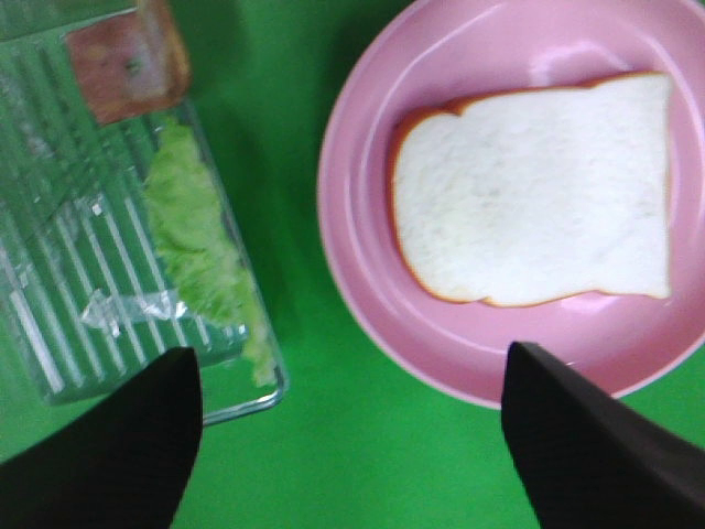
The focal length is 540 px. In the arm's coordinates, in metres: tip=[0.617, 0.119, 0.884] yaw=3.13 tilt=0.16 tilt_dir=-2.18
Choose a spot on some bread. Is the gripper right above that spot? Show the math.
Bread: at (530, 195)
Spot straight below the gripper: (320, 248)
Gap right in the image ≈ 0.095 m
Gap up in the image ≈ 0.023 m
Image right, in the arm's axes = (cos(yaw), sin(yaw)) = (cos(3.13), sin(3.13)) = (-1.000, 0.012)
Image up, in the arm's axes = (-sin(yaw), cos(yaw)) = (-0.012, -1.000)
Move = gap right × image right + gap up × image up = 0.095 × (-1.000, 0.012) + 0.023 × (-0.012, -1.000) = (-0.095, -0.022) m
New position = tip + move = (0.617, 0.119) + (-0.095, -0.022) = (0.522, 0.097) m
Length of the move = √((-0.095)² + (-0.022)²) = 0.098 m
Lined up (within 0.02 m)? 0.098 ≥ 0.02, so no
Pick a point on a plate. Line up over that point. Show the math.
Plate: at (444, 50)
Spot straight below the gripper: (320, 248)
Gap right in the image ≈ 0.057 m
Gap up in the image ≈ 0.087 m
Image right, in the arm's axes = (cos(yaw), sin(yaw)) = (cos(3.13), sin(3.13)) = (-1.000, 0.012)
Image up, in the arm's axes = (-sin(yaw), cos(yaw)) = (-0.012, -1.000)
Move = gap right × image right + gap up × image up = 0.057 × (-1.000, 0.012) + 0.087 × (-0.012, -1.000) = (-0.058, -0.086) m
New position = tip + move = (0.617, 0.119) + (-0.058, -0.086) = (0.559, 0.033) m
Length of the move = √((-0.058)² + (-0.086)²) = 0.104 m
Lined up before moving (within 0.02 m)? 0.104 ≥ 0.02, so no
